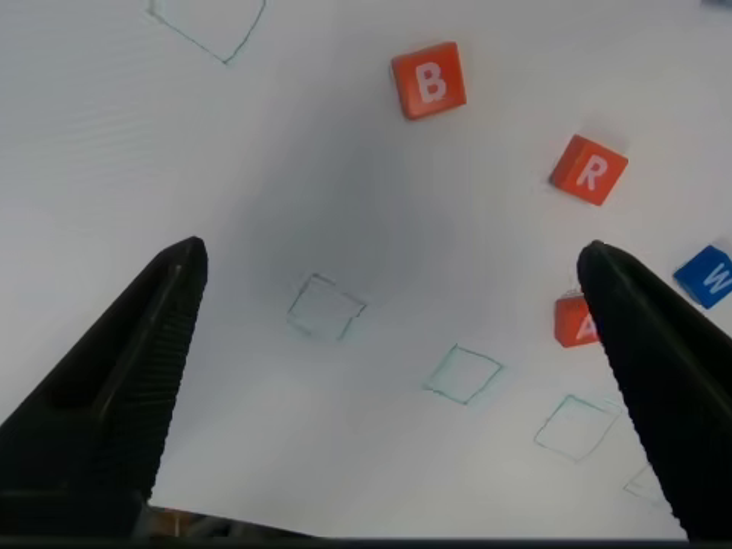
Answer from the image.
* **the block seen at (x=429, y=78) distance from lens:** 236 millimetres
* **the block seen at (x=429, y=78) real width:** 31 millimetres
